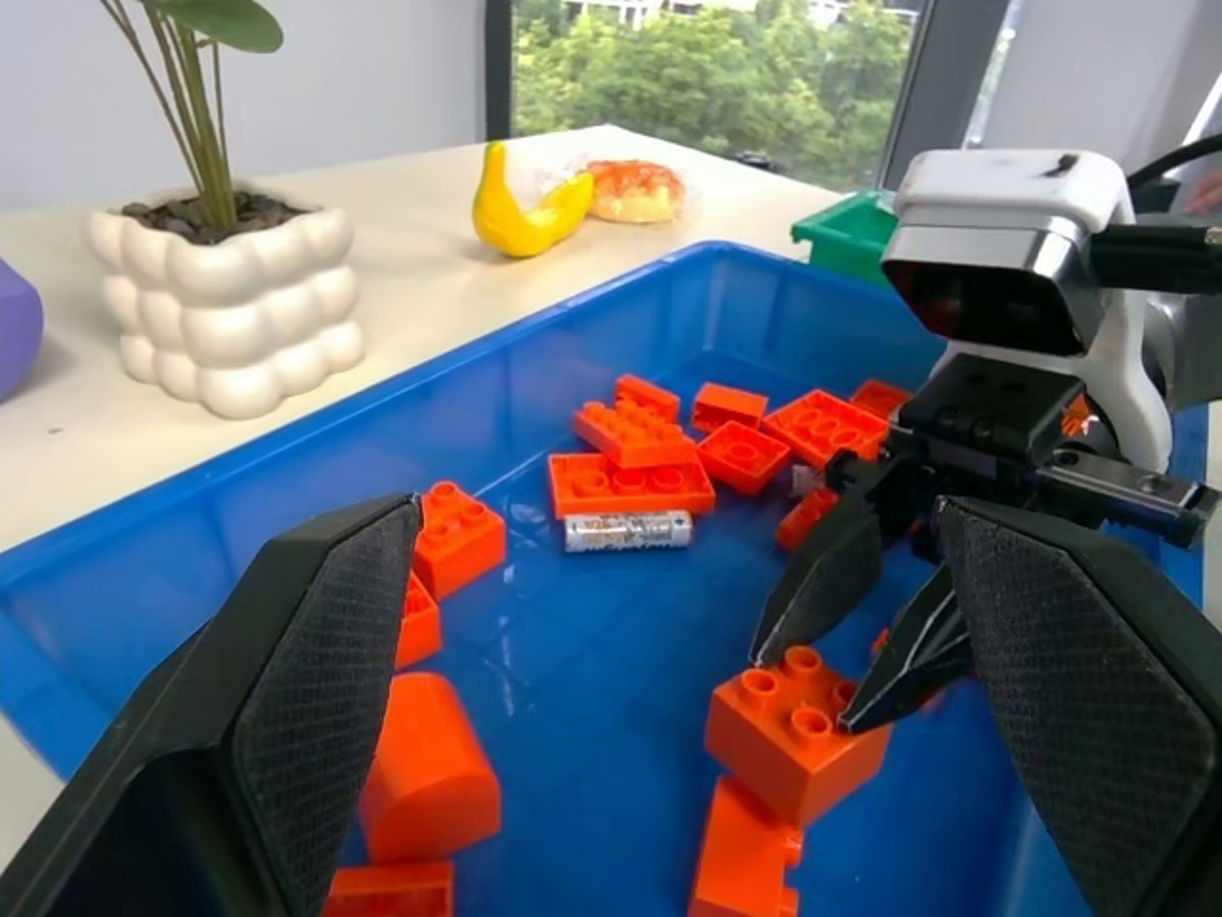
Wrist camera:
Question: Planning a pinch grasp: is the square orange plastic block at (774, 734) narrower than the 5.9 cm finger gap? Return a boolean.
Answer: true

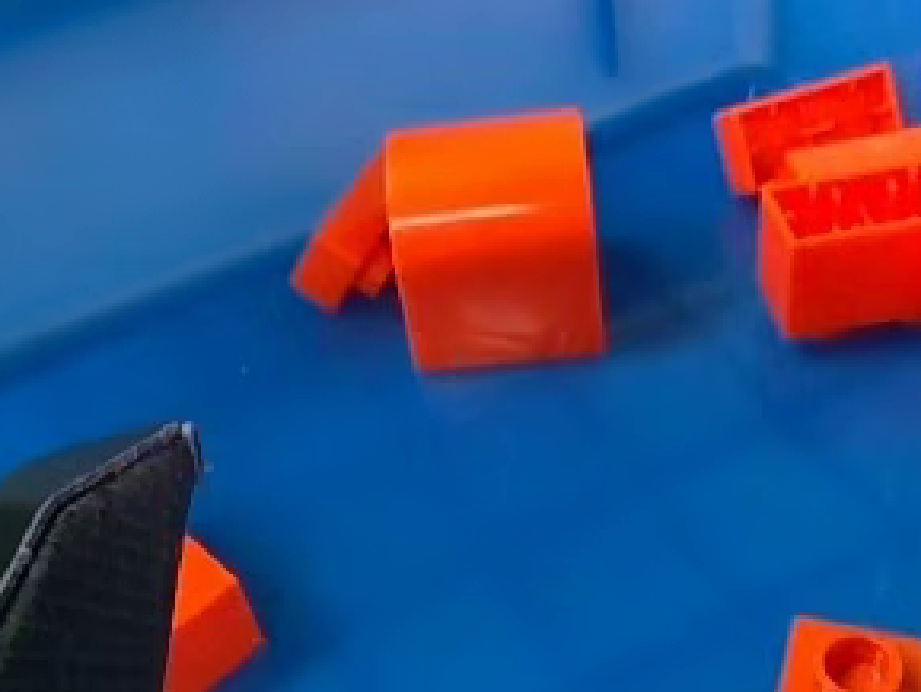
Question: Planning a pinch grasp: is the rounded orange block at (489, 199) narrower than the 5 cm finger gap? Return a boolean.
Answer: true

